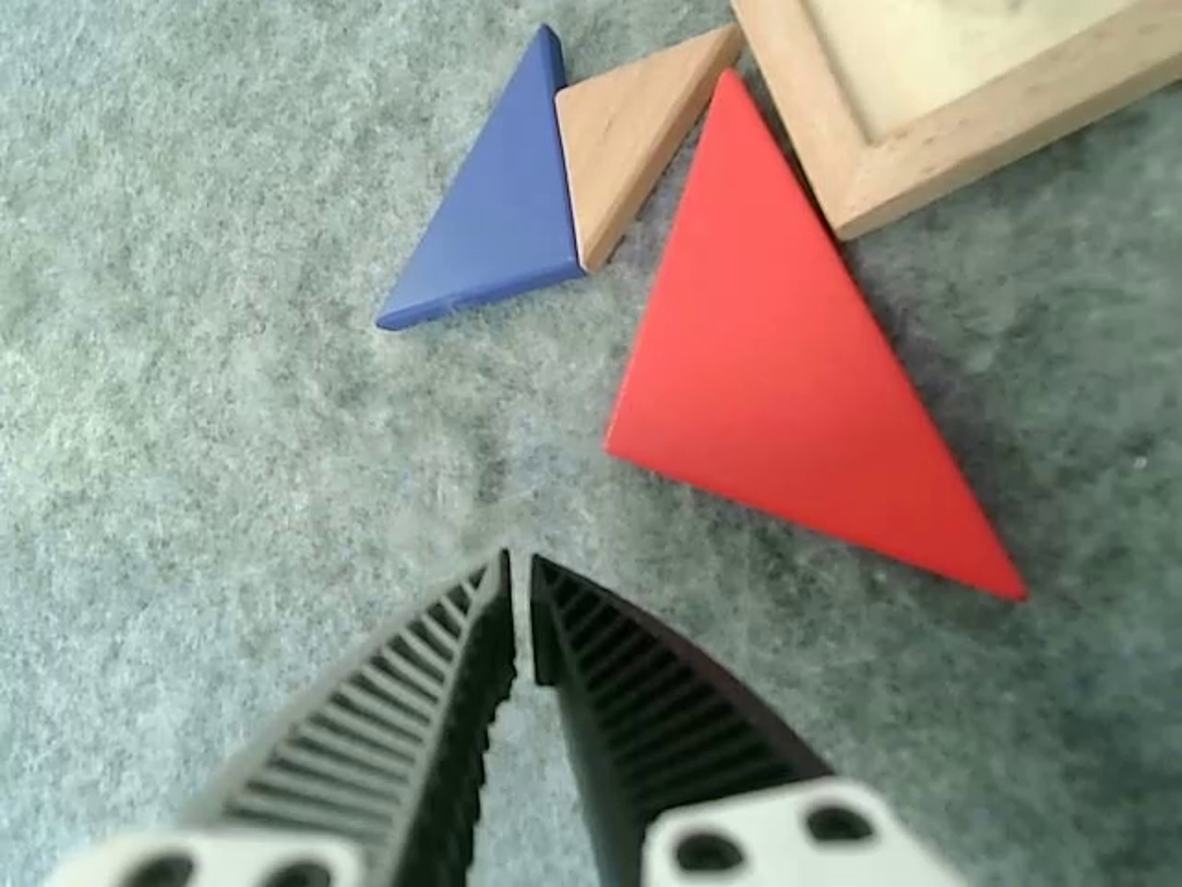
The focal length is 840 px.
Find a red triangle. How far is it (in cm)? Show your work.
Location: (765, 396)
Edge pixels: (642, 465), (880, 331)
Size in the image = √((880 - 642)² + (465 - 331)²) = 273 px
Physical size ≈ 3.8 cm
Depth = focal length × physical size / size in the image = 840 × 3.8 / 273 = 11.7 cm
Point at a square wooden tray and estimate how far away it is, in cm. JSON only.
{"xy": [905, 97], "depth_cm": 11.6}
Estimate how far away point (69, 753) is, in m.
0.178
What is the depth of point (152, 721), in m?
0.168
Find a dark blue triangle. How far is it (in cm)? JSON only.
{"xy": [499, 239], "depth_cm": 13.8}
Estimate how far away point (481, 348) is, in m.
0.144
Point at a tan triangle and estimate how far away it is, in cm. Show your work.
Location: (625, 119)
Edge pixels: (567, 88), (671, 155)
Size in the image = √((671 - 567)² + (155 - 88)²) = 124 px
Physical size ≈ 2.1 cm
Depth = focal length × physical size / size in the image = 840 × 2.1 / 124 = 14.2 cm
